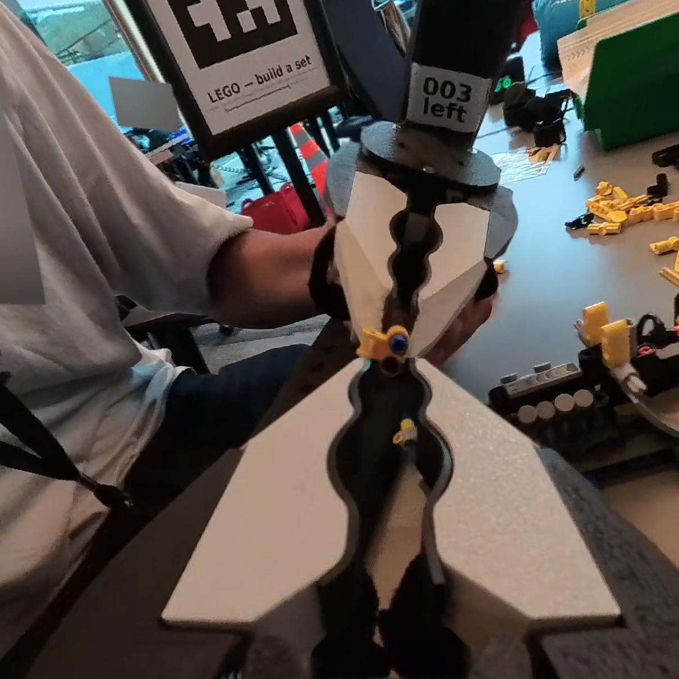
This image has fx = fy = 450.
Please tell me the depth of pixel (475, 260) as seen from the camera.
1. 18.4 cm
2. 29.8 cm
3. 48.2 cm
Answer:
1
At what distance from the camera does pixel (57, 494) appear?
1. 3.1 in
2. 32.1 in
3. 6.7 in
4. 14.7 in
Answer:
4
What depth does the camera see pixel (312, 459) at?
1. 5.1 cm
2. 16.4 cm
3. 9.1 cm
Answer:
3
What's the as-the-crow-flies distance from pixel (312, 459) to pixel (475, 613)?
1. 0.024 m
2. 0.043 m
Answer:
2
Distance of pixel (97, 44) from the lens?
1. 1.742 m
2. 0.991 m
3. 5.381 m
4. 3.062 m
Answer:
3
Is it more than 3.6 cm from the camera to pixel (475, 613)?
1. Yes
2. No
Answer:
1
